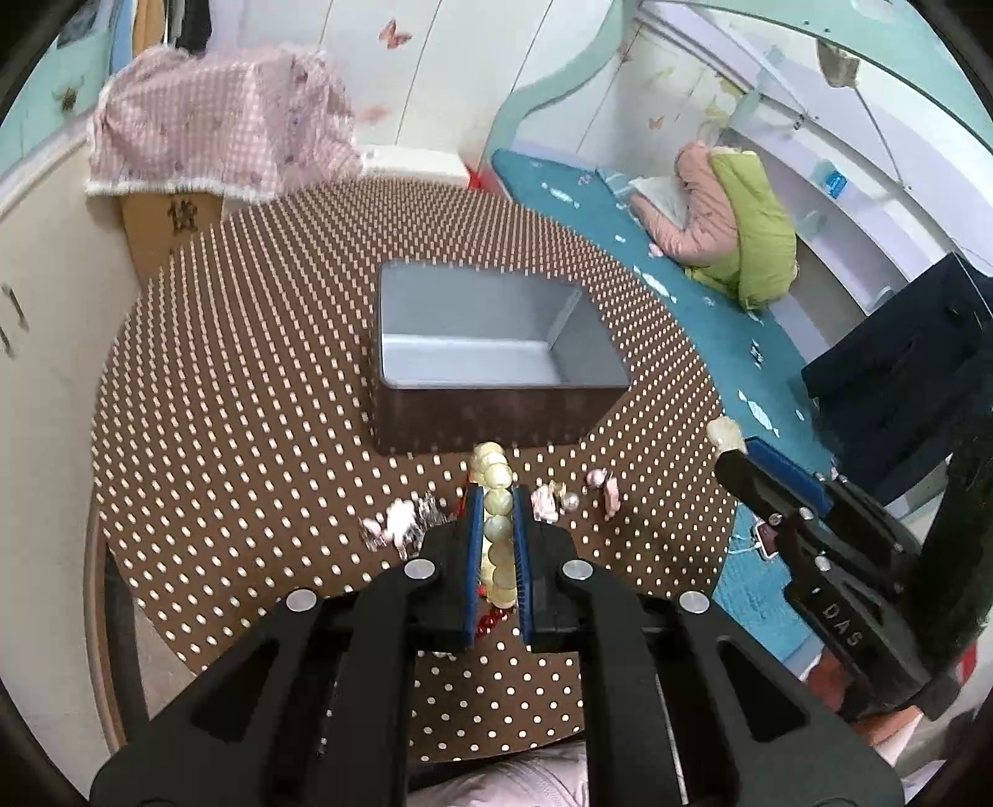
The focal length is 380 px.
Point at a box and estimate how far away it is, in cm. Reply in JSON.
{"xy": [512, 360], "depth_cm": 28.9}
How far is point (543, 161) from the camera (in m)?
1.438
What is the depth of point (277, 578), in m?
0.156
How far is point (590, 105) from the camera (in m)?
1.253
